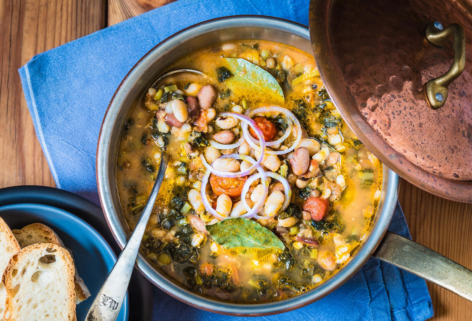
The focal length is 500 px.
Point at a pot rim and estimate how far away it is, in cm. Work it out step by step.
Location: (167, 281)
Edges: (138, 60), (313, 300)
Size in pixels = sqrt((313 - 138)**2 + (300 - 60)**2) = 297 px
Physical size ~ 22.8 cm
Distance from the camera = focal length * physical size / size in pixels = 500 * 22.8 / 297 = 38.4 cm
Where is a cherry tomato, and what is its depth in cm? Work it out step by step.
Location: (227, 185)
Edges: (210, 184), (242, 186)
Size in pixels = sqrt((242 - 210)**2 + (186 - 184)**2) = 32 px
Physical size ~ 2.6 cm
Distance from the camera = focal length * physical size / size in pixels = 500 * 2.6 / 32 = 40.6 cm
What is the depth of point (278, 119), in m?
0.413
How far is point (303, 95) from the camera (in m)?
0.417
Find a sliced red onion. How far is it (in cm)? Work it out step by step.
Location: (242, 195)
Edges: (207, 210), (256, 162)
Size in pixels = sqrt((256 - 207)**2 + (210 - 162)**2) = 69 px
Physical size ~ 5.6 cm
Distance from the camera = focal length * physical size / size in pixels = 500 * 5.6 / 69 = 40.6 cm
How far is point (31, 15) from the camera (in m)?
0.457
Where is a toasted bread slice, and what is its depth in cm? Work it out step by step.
Location: (53, 238)
Edges: (27, 225), (89, 295)
Size in pixels = sqrt((89 - 27)**2 + (295 - 225)**2) = 94 px
Physical size ~ 7.6 cm
Distance from the camera = focal length * physical size / size in pixels = 500 * 7.6 / 94 = 40.4 cm
